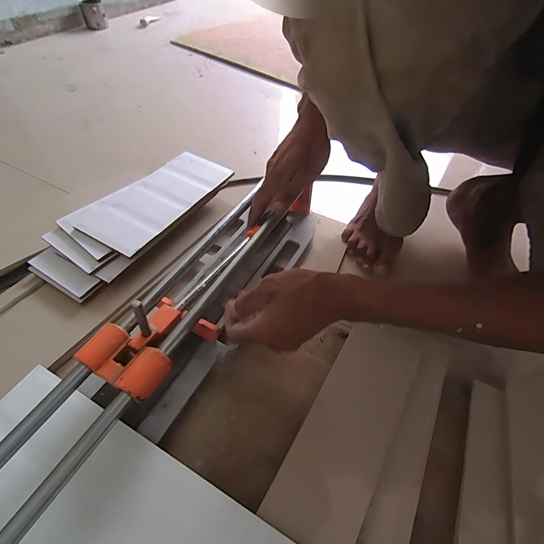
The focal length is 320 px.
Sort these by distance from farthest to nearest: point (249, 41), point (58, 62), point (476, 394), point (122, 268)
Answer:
point (249, 41)
point (58, 62)
point (122, 268)
point (476, 394)

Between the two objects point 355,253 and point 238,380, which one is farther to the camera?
point 355,253

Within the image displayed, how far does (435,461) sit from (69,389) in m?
0.377

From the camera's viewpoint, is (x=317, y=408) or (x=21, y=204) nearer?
(x=317, y=408)

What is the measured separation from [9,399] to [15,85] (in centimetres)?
105.8

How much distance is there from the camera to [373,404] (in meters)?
0.362

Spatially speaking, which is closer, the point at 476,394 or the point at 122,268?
the point at 476,394

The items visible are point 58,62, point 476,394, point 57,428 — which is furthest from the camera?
point 58,62

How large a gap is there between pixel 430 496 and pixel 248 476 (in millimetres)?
186

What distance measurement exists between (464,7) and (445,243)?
52.1 centimetres

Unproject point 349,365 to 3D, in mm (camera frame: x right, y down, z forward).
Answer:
(95, 114, 389)

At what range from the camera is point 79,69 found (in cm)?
102.4

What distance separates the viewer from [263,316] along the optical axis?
1.070 feet

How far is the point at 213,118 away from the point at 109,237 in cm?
58.6

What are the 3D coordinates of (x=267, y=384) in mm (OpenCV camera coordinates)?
(-6, 139, 394)

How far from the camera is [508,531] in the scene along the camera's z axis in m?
0.299

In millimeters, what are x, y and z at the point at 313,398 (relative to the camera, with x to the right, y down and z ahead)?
(49, 152, 381)

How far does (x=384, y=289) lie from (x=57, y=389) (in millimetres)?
329

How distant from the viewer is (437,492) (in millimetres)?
324

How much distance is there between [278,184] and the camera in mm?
443

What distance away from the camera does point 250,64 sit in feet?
3.629

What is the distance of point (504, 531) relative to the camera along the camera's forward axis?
0.984ft

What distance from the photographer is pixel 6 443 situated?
267 mm
